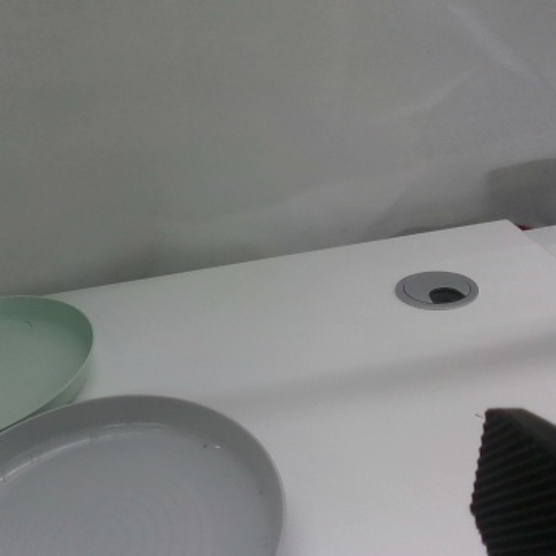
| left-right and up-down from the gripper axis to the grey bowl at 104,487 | 1.9in to the left / 6.4in down |
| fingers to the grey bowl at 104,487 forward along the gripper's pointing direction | 8.3in |
